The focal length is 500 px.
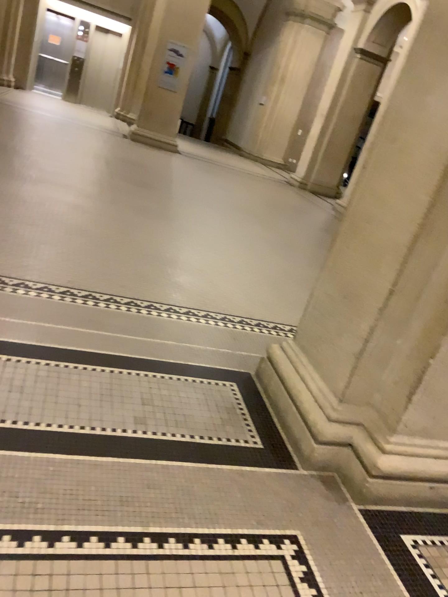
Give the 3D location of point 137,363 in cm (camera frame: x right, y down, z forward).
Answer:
(-42, 35, 241)

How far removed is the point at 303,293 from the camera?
4223mm

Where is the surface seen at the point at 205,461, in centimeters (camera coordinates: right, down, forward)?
(-7, 65, 191)

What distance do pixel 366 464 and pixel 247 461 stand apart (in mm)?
471

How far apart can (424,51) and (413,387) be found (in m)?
1.28

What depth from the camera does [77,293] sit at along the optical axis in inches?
116

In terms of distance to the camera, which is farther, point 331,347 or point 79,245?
point 79,245

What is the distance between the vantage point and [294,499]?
1.85 metres

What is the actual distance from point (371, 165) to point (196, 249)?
2.56 m

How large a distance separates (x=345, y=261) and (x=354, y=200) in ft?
0.87

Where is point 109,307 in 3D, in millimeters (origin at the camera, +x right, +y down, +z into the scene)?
(-663, 92, 2900)

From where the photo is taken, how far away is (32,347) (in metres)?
2.29

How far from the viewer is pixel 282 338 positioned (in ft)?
8.87

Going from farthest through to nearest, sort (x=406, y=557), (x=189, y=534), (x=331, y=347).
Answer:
(x=331, y=347)
(x=406, y=557)
(x=189, y=534)

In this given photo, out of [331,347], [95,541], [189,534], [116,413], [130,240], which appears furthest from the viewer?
[130,240]

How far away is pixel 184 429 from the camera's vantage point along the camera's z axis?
81.5 inches

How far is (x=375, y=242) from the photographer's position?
6.42 feet

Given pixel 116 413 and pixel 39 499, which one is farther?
pixel 116 413

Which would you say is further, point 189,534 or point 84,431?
point 84,431

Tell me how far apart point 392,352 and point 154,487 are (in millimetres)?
1047

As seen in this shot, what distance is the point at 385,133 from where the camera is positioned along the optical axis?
6.58ft

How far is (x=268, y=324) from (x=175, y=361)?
3.03 ft

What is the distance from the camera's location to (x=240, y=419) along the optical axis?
2.24 meters
